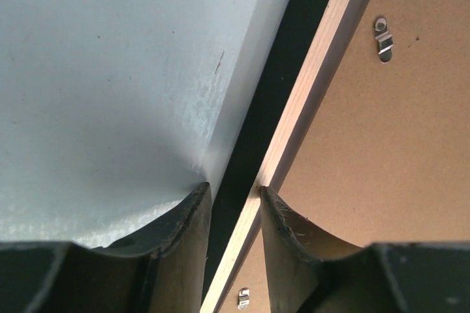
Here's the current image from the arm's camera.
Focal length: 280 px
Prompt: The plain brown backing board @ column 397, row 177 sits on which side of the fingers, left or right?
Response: That's right.

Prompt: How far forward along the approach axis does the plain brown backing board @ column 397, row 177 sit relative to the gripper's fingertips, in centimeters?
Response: Close to 3.8 centimeters.

